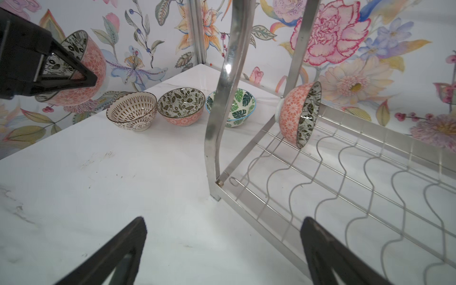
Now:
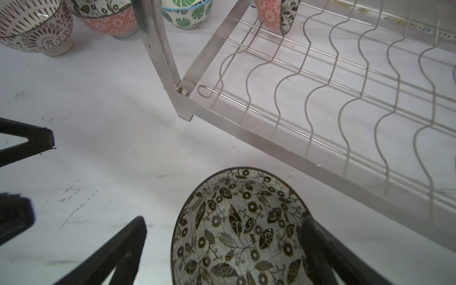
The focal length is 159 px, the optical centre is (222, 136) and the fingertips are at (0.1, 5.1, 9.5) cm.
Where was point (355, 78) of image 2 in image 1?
[361, 194]
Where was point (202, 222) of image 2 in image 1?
out of view
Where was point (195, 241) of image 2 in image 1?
out of view
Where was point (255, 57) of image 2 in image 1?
[276, 161]
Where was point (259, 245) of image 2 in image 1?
out of view
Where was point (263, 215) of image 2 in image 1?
out of view
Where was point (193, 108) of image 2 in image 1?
[223, 194]
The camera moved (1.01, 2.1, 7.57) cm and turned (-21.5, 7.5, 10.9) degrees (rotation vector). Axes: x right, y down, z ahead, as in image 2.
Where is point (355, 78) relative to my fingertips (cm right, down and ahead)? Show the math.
Match in image 1: (361, 194)
Lens distortion: small, but non-square pixels can throw off triangulation
Estimated depth ≈ 22.7 cm
Right of the camera ≈ 19.0 cm
Down from the camera ≈ -7.8 cm
From the fingertips = (right, down, depth) - fingertips = (19.0, -7.8, 22.7) - (0.1, 5.1, 9.5) = (18.9, -12.9, 13.2) cm
If I closed now, would that point be between the fingertips? no
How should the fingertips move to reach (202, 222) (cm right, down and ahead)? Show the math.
Match in image 1: out of view, so can't triangulate
Estimated depth ≈ 15.4 cm
Right of the camera ≈ -1.9 cm
Down from the camera ≈ 7.8 cm
From the fingertips = (right, down, depth) - fingertips = (-1.9, 7.8, 15.4) - (0.1, 5.1, 9.5) = (-2.0, 2.7, 5.9) cm
If I closed now, would that point be between the fingertips? no
